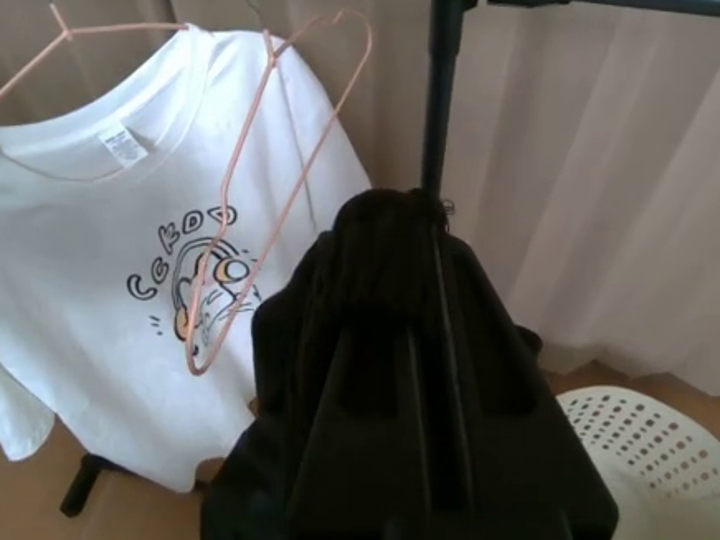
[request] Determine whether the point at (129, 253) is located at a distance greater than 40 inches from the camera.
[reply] Nope.
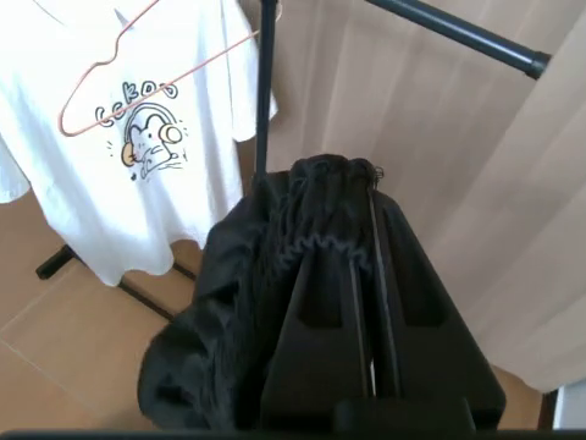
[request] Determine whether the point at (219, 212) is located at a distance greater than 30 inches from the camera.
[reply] Yep.
